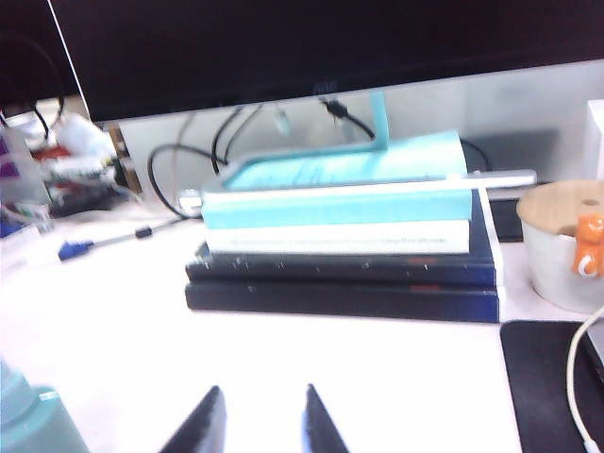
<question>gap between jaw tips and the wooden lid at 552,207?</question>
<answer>33.3 cm</answer>
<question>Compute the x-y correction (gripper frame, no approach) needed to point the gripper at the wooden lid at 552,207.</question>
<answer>right by 20.3 cm / down by 8.9 cm</answer>
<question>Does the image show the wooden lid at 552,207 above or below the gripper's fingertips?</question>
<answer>above</answer>
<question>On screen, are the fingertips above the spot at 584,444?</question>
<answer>yes</answer>
